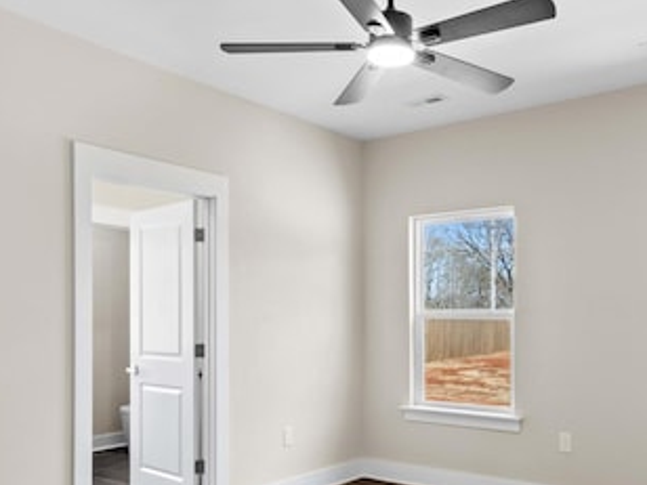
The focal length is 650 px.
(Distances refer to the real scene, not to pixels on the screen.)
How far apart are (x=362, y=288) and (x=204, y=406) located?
1.75m

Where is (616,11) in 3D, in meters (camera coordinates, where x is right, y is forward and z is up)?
(1.41, 3.09, 1.10)

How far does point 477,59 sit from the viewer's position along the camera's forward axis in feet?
12.2

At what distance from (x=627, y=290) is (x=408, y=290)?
172 cm

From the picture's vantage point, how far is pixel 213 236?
4.29 m

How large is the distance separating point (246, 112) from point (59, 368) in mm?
2063

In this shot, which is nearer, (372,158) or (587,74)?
(587,74)

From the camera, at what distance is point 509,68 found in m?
3.81

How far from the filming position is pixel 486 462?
4443 mm

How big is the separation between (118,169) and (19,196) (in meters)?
0.55

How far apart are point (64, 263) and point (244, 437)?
1635 millimetres

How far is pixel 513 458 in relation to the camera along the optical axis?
4299mm

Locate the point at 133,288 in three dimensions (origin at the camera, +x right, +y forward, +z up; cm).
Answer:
(-135, 485, -35)

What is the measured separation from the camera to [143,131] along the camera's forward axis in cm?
395

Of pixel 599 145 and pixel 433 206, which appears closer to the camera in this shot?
pixel 599 145

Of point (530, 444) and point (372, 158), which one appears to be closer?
point (530, 444)

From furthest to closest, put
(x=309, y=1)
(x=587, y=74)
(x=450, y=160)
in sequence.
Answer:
1. (x=450, y=160)
2. (x=587, y=74)
3. (x=309, y=1)

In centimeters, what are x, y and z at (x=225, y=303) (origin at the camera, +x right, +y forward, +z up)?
(-61, 426, -40)

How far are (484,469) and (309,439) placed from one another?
1305mm

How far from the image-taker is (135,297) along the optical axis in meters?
4.84

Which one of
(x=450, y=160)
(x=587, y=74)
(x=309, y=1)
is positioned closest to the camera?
(x=309, y=1)

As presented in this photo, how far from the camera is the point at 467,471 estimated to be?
14.9 ft

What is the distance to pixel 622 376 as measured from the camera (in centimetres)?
384
